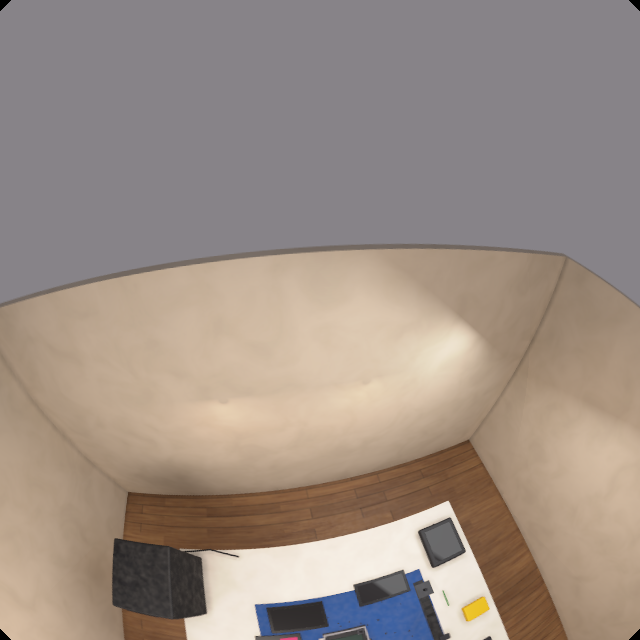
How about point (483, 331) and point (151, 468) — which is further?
point (151, 468)

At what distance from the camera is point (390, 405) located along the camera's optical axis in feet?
6.885

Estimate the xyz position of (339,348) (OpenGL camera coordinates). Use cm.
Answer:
(11.7, -17.1, -160.3)

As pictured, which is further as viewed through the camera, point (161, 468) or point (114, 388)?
point (161, 468)

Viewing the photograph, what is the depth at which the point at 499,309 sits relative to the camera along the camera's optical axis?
175.8 cm

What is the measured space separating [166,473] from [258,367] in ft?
6.207

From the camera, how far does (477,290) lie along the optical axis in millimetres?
1592

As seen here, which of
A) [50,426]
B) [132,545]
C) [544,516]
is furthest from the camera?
[544,516]

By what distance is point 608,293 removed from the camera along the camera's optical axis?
48.69 inches

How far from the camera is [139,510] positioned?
2203 mm

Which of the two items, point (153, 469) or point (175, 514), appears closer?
point (153, 469)

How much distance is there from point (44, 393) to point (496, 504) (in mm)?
4943

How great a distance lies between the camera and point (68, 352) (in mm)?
1180

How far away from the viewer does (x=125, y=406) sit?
5.002 feet

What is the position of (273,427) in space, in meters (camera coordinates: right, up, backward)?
(-0.359, -0.831, -1.937)

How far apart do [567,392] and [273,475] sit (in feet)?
10.073

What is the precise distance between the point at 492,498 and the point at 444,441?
1.108m

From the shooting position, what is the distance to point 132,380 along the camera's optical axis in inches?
55.57

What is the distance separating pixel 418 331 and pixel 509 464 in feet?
8.170

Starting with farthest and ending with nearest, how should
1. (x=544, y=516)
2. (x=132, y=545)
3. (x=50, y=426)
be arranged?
(x=544, y=516)
(x=50, y=426)
(x=132, y=545)

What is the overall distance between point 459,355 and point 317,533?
2387 mm

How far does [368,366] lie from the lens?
175.4 cm

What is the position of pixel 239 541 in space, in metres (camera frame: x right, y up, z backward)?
(-0.886, -2.438, -2.147)
